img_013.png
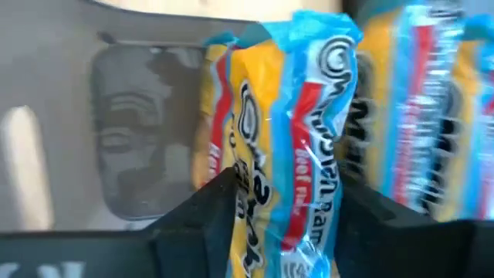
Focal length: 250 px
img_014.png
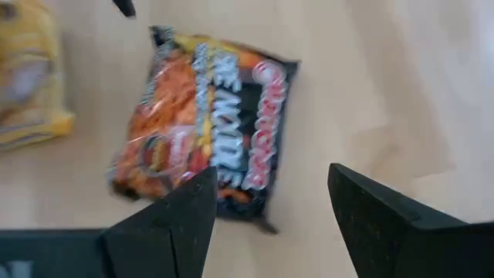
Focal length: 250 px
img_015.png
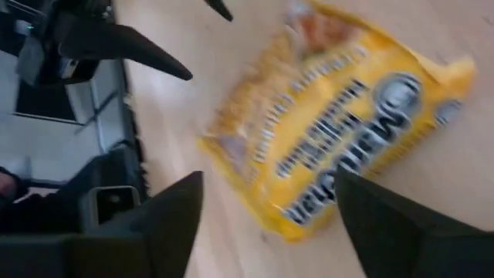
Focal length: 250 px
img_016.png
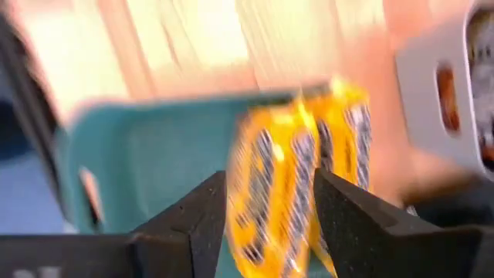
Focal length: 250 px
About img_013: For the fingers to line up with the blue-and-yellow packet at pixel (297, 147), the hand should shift 4 millimetres right.
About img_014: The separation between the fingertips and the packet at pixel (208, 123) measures 71 millimetres.
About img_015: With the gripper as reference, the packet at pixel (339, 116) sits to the right.
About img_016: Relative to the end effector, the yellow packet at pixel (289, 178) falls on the right.
